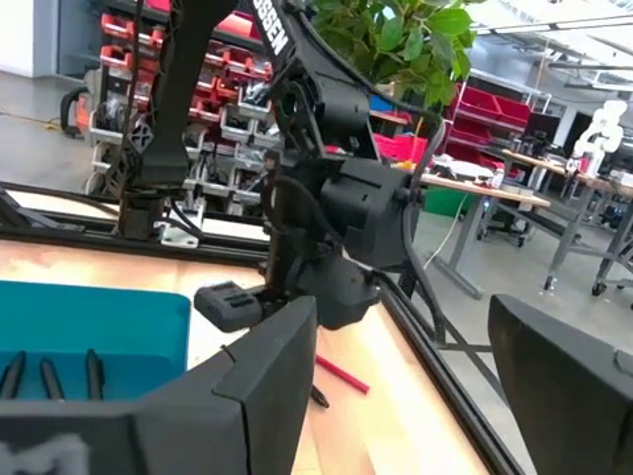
(1) Please tell me the depth of the point at (186, 345) as seen from the camera. Give it in centimetres.
Solution: Around 39.8 cm.
(2) What's the range from the camera to the point at (240, 276)? Give it in centimetres.
Solution: About 63.0 cm.
(3) The point at (123, 321) is how far from the point at (186, 345)? Give it in centimetres.
Solution: Roughly 6.9 cm in a straight line.
(4) I need to know which is nearer the camera, the point at (152, 253) or the point at (594, 300).
Solution: The point at (152, 253).
(5) For the log: distance between the point at (152, 253) and the point at (240, 276)? Give it in centimetres.
Solution: Somewhere around 12.7 cm.
